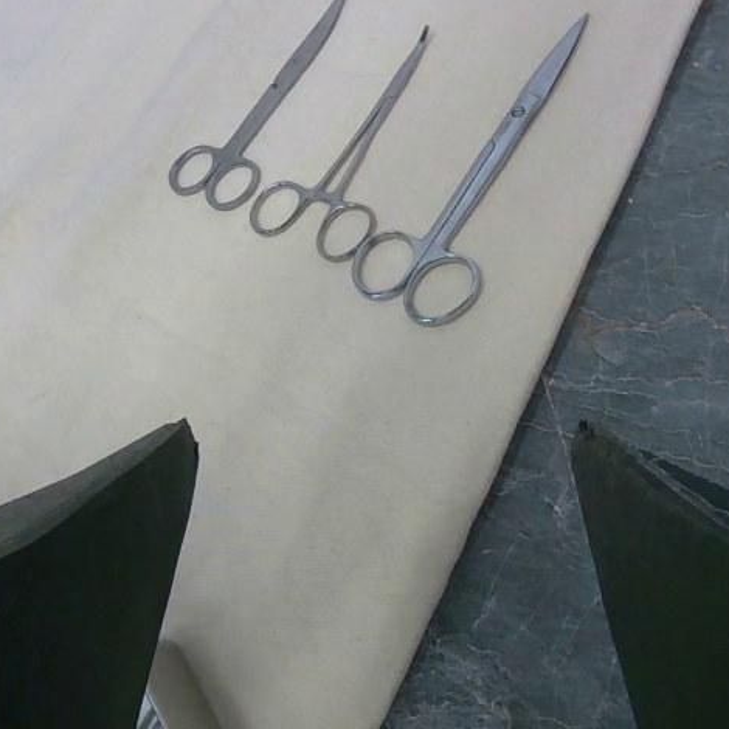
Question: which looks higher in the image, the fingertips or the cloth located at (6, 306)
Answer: the cloth located at (6, 306)

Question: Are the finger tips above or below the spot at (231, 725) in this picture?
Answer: above

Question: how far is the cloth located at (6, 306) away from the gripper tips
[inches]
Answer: 10.1

